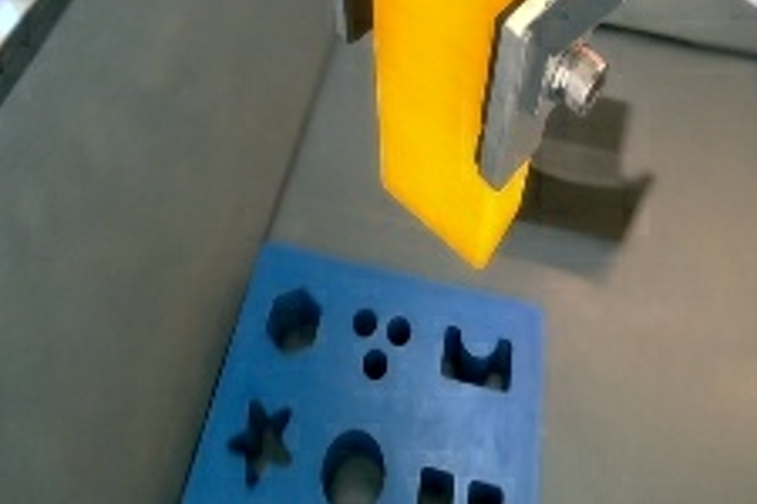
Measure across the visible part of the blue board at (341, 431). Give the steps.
Actual span ~ 22.9 cm
Edges: (205, 427), (535, 439)
Span in pixels = sqrt((535 - 205)**2 + (439 - 427)**2) = 330 px
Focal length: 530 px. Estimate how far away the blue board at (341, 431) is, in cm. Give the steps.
Distance from the camera = focal length * actual span / span in pixels = 530 * 22.9 / 330 = 36.8 cm
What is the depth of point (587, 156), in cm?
52.9
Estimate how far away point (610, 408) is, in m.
0.422
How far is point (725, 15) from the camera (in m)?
0.598
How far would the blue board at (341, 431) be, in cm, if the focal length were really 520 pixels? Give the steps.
Distance from the camera = focal length * actual span / span in pixels = 520 * 22.9 / 330 = 36.1 cm
